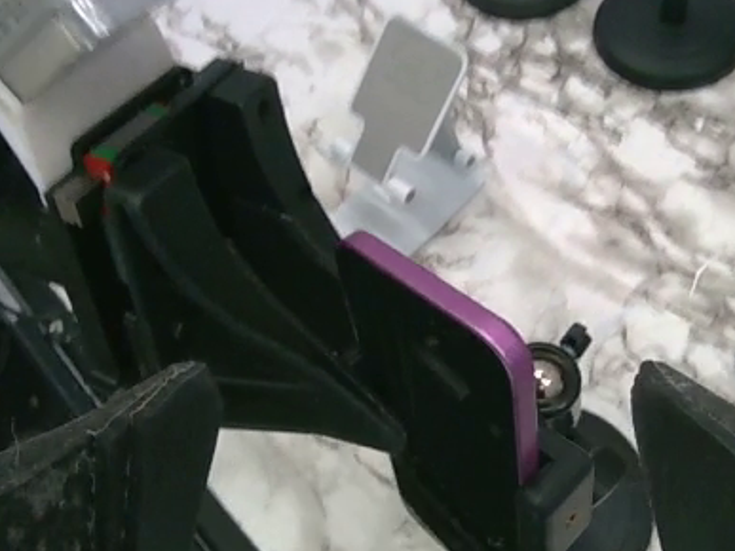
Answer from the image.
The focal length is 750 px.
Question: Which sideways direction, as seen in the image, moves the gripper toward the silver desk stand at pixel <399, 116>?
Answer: Left

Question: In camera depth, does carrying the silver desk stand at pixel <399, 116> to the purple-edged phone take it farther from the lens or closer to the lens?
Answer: Closer

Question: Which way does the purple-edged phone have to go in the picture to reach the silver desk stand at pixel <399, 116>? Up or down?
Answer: Up

